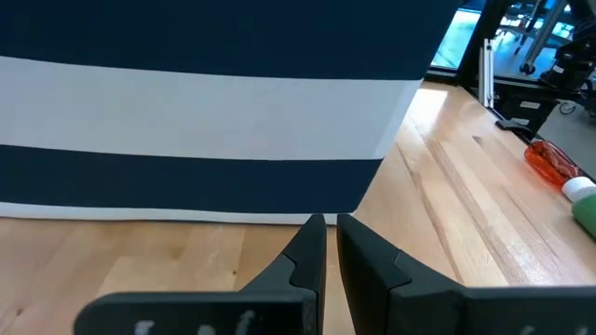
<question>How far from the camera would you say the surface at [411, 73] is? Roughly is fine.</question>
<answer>0.17 metres</answer>
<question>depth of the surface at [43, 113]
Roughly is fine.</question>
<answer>0.17 metres</answer>
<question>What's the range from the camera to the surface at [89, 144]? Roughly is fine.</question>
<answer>0.19 metres</answer>
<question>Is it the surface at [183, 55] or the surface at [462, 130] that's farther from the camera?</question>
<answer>The surface at [462, 130]</answer>
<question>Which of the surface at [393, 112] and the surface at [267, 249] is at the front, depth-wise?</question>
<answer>The surface at [393, 112]</answer>
